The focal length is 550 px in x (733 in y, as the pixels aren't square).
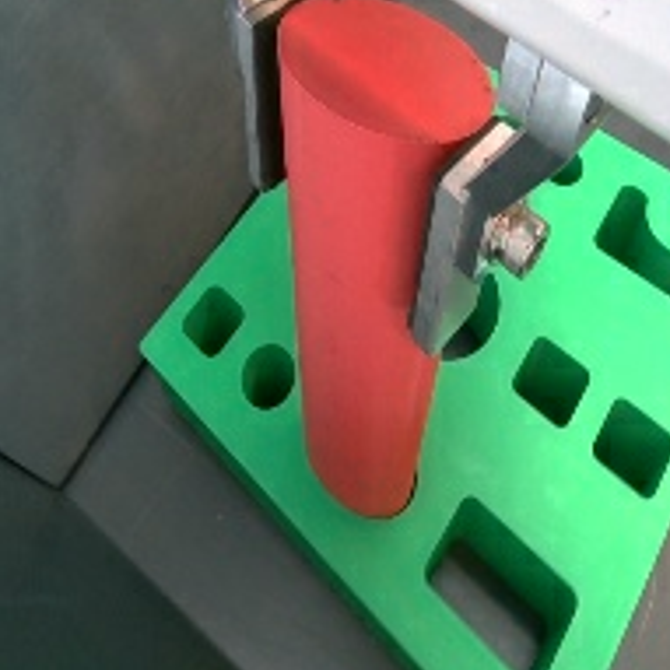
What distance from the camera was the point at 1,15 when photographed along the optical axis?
0.28 metres

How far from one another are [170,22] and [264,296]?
0.16 metres

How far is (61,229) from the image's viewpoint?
0.30 meters

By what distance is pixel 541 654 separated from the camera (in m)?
0.24

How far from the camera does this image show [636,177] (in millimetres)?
292

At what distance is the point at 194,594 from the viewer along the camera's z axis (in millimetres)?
276

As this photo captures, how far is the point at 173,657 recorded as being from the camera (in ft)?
0.77

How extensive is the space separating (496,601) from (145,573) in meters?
0.18

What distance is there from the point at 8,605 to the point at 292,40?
17.4cm

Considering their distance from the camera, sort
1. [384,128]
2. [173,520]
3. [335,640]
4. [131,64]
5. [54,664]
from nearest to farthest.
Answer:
[384,128] → [54,664] → [335,640] → [173,520] → [131,64]

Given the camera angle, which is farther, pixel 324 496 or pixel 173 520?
pixel 173 520

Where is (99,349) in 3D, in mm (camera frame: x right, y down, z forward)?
(-136, 6, 313)

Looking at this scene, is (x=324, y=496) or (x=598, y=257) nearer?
(x=324, y=496)

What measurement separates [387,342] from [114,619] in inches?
6.06

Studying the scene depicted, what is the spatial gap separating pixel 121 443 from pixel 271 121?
0.705ft

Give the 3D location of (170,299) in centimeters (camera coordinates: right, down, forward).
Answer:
(-10.2, -1.6, 33.9)

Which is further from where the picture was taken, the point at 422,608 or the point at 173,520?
the point at 173,520

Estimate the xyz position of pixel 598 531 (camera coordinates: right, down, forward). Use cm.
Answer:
(10.7, 6.0, 22.5)

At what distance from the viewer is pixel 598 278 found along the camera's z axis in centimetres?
27.0

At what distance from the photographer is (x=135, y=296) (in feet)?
1.07

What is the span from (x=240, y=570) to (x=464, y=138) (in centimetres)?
21.3

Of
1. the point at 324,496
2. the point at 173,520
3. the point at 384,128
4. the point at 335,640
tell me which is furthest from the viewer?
the point at 173,520

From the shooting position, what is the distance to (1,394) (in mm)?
284
